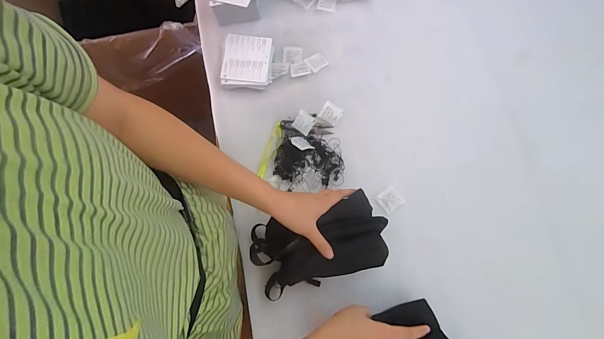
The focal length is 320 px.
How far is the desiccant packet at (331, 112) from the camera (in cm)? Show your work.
Endpoints: (332, 102), (317, 125)
Physical size ≈ 5.4 cm
Size in the image = √((332 − 317)² + (125 − 102)²) = 27 px
Distance from the camera = focal length × physical size / size in the image = 320 × 5.4 / 27 = 64.0 cm
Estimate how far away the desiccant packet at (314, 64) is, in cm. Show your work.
Endpoints: (308, 68), (324, 57)
Physical size ≈ 4.0 cm
Size in the image = √((324 − 308)² + (68 − 57)²) = 19 px
Distance from the camera = focal length × physical size / size in the image = 320 × 4.0 / 19 = 67.4 cm
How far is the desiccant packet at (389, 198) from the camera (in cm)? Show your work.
Endpoints: (382, 191), (396, 208)
Physical size ≈ 4.3 cm
Size in the image = √((396 − 382)² + (208 − 191)²) = 22 px
Distance from the camera = focal length × physical size / size in the image = 320 × 4.3 / 22 = 62.5 cm
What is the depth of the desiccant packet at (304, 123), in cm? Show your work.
Endpoints: (309, 113), (297, 131)
Physical size ≈ 4.0 cm
Size in the image = √((309 − 297)² + (131 − 113)²) = 22 px
Distance from the camera = focal length × physical size / size in the image = 320 × 4.0 / 22 = 58.2 cm
